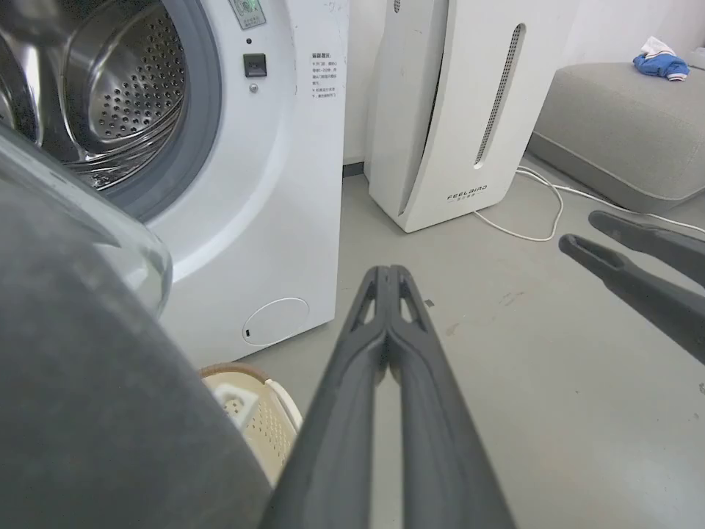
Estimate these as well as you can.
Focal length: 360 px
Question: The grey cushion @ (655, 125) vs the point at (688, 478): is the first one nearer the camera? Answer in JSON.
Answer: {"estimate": false}

